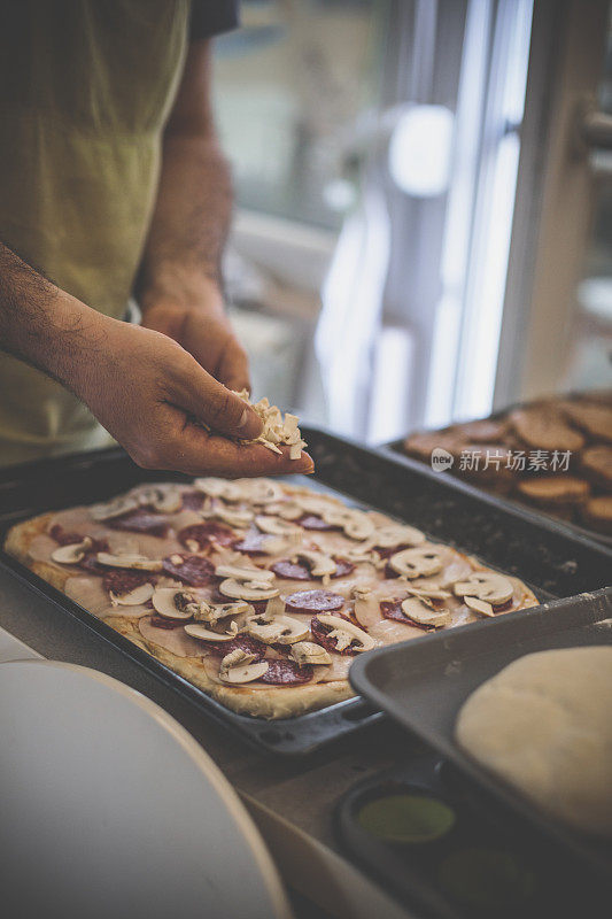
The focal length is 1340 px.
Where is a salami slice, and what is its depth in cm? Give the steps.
Pixel: (306, 572)
Edge pixels: (272, 570), (354, 568)
Size in pixels = sqrt((354 - 272)^2 + (570 - 568)^2) = 82 px
Physical size ≈ 5.5 cm
Distance from the camera = focal length * physical size / size in pixels = 1340 * 5.5 / 82 = 89.9 cm
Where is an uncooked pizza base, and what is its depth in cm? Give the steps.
Pixel: (202, 667)
Edge pixels: (9, 553), (533, 603)
Size in pixels = sqrt((533 - 9)^2 + (603 - 553)^2) = 526 px
Physical size ≈ 32.2 cm
Distance from the camera = focal length * physical size / size in pixels = 1340 * 32.2 / 526 = 82.0 cm
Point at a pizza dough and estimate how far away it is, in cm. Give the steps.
Pixel: (257, 584)
Edge pixels: (5, 547), (533, 602)
Size in pixels = sqrt((533 - 5)^2 + (602 - 547)^2) = 531 px
Physical size ≈ 35.1 cm
Distance from the camera = focal length * physical size / size in pixels = 1340 * 35.1 / 531 = 88.6 cm
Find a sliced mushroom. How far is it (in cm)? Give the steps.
Pixel: (129, 562)
Edge pixels: (95, 557), (162, 565)
Size in pixels = sqrt((162 - 95)^2 + (565 - 557)^2) = 67 px
Physical size ≈ 4.5 cm
Distance from the camera = focal length * physical size / size in pixels = 1340 * 4.5 / 67 = 90.0 cm
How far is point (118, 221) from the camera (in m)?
1.034
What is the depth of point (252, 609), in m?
0.845
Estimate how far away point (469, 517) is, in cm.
96.7
